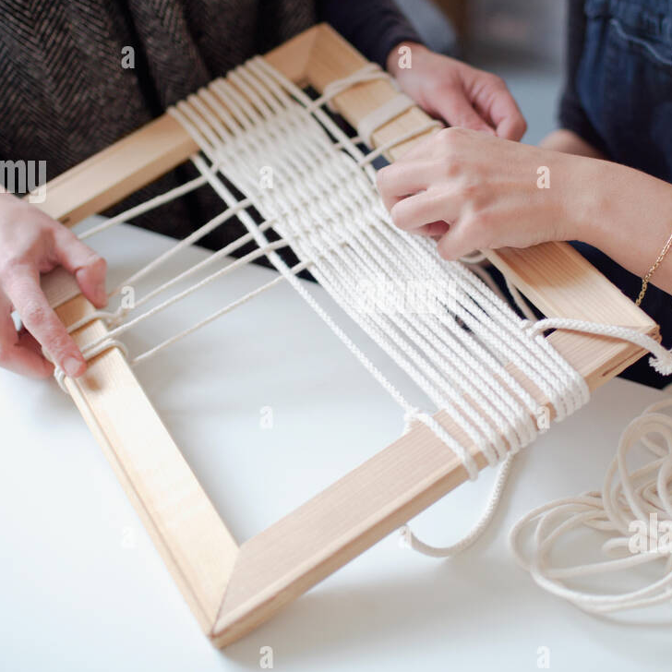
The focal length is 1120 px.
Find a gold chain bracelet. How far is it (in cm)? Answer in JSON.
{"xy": [666, 245], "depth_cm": 56.5}
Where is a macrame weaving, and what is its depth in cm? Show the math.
Pixel: (362, 283)
Endpoints: (113, 144), (501, 471)
Size in pixels = √((501 - 113)² + (471 - 144)²) = 507 px
Physical size ≈ 26.6 cm
Distance = focal length · physical size / size in pixels = 1120 · 26.6 / 507 = 58.8 cm
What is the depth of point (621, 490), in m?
0.565
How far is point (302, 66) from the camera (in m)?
0.729
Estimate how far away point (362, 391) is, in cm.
60.8
